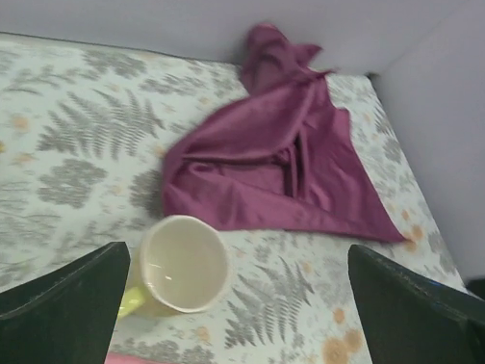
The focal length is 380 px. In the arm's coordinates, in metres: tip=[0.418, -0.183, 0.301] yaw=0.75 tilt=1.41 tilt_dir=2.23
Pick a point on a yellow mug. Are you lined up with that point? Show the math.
Yellow mug: pixel (180, 265)
Where the gripper would land if lowered vertically: (89, 345)
Error right in the picture: about 0.067 m
Error up in the picture: about 0.080 m
Picture right, in the arm's axes = (cos(yaw), sin(yaw)) = (cos(0.75), sin(0.75)) = (0.732, 0.682)
Picture up, in the arm's axes = (-sin(yaw), cos(yaw)) = (-0.682, 0.732)
Move = error right * picture right + error up * picture up = 0.067 * (0.732, 0.682) + 0.080 * (-0.682, 0.732) = (-0.006, 0.104) m
New position = tip + move = (0.418, -0.183) + (-0.006, 0.104) = (0.412, -0.079) m
Distance to move = sqrt((-0.006)^2 + 0.104^2) = 0.104 m
Lined up (within 0.02 m)? 0.104 >= 0.02, so no
